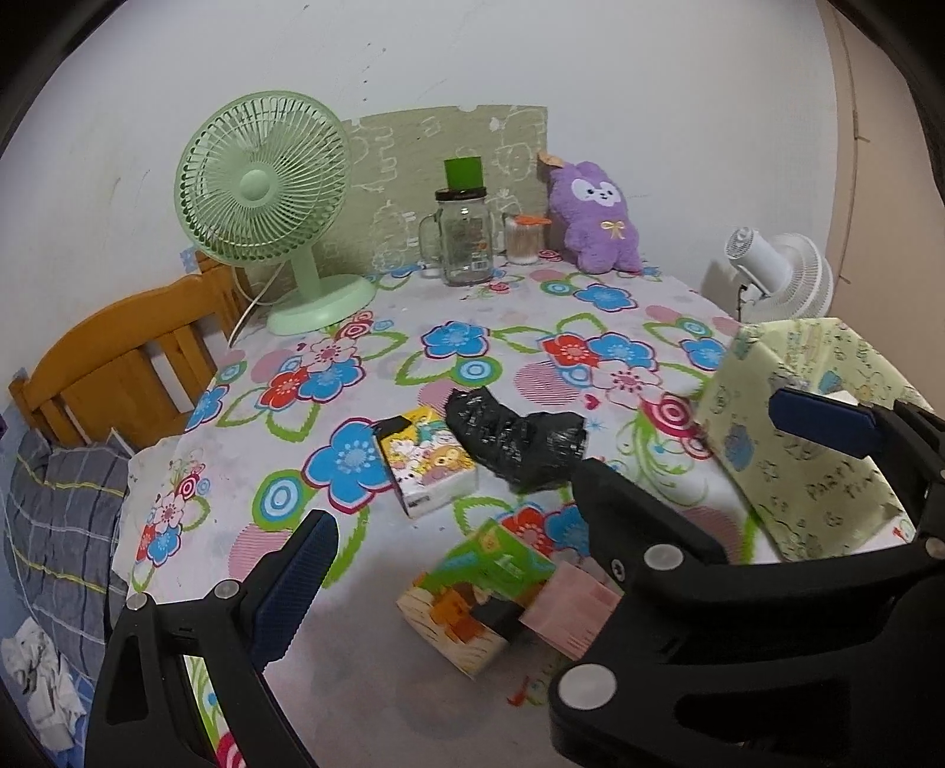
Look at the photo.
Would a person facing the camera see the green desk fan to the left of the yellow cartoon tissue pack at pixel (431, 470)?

no

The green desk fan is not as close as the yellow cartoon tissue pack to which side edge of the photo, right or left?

right

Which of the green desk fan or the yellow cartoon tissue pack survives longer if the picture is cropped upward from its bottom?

the green desk fan

